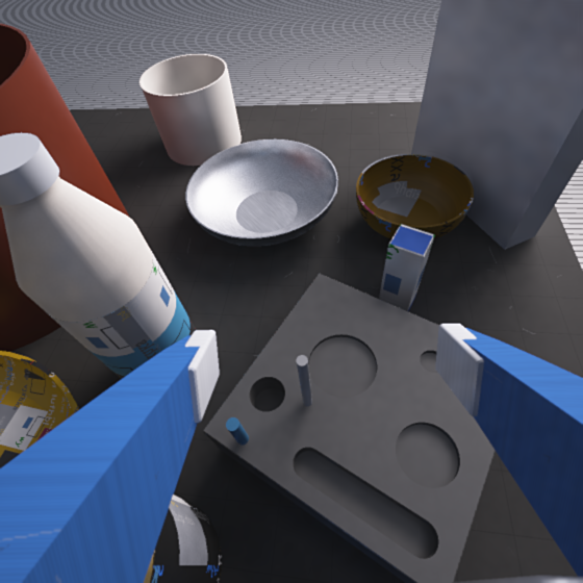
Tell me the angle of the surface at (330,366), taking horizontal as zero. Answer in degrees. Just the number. 0
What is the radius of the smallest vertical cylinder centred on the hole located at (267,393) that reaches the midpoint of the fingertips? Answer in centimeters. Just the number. 4.2
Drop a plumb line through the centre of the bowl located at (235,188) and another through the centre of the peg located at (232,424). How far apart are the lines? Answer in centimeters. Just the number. 23.9
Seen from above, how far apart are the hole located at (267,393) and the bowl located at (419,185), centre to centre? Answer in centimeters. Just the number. 22.2
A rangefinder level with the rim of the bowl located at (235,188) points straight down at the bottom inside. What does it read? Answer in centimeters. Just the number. 3.5
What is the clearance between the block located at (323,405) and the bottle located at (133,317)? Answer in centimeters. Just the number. 4.8
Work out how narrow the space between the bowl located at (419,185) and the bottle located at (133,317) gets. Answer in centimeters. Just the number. 17.1
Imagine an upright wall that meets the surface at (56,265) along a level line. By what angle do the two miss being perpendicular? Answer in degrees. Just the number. 64
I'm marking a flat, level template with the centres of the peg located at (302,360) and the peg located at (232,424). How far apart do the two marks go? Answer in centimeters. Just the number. 4.2
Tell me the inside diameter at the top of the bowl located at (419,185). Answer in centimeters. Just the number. 9.6
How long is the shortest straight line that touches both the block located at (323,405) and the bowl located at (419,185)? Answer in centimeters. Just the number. 7.6
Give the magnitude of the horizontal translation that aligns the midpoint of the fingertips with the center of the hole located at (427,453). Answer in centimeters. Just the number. 5.4
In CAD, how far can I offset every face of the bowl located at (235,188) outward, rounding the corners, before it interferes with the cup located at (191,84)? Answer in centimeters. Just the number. 4.1
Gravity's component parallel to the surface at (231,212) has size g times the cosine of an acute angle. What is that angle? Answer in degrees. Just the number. 70
